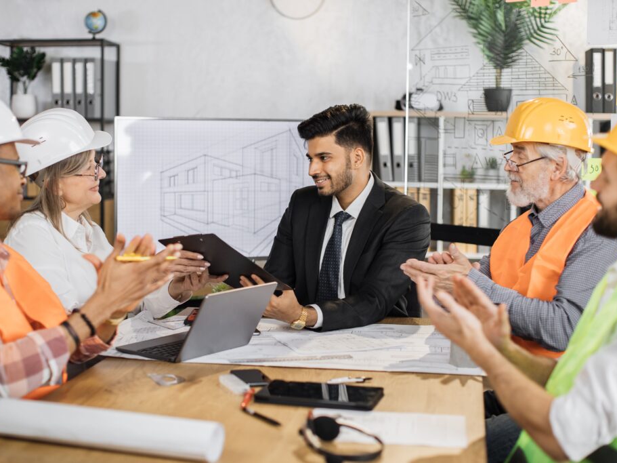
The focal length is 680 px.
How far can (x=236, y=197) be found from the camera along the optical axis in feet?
12.8

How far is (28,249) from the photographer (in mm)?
2185

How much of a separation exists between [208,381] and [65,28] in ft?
12.9

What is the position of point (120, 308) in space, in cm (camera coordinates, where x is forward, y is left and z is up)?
(148, 41, -17)

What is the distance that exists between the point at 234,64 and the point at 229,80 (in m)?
0.11

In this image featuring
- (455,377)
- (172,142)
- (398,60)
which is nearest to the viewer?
(455,377)

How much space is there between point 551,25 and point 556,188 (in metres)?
1.56

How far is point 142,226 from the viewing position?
379 cm

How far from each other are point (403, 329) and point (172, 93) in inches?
122

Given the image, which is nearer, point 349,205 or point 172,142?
point 349,205

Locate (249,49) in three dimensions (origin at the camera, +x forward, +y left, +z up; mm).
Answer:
(4576, 397, 1221)

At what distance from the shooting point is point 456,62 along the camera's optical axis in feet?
11.9

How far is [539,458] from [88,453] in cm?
84

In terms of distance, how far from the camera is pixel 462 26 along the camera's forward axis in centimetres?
356

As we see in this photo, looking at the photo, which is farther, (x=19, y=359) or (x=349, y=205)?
(x=349, y=205)

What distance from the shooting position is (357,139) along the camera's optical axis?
9.12ft

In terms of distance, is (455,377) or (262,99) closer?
(455,377)

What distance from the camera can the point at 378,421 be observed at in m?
1.29

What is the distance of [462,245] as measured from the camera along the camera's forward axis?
13.1 feet

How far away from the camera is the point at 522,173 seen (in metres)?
2.25

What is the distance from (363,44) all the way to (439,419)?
354 centimetres

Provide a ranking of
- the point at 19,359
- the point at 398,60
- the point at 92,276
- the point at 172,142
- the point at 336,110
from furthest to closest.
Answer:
the point at 398,60
the point at 172,142
the point at 336,110
the point at 92,276
the point at 19,359

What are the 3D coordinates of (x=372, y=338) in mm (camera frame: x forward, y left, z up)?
(1957, -183, -307)
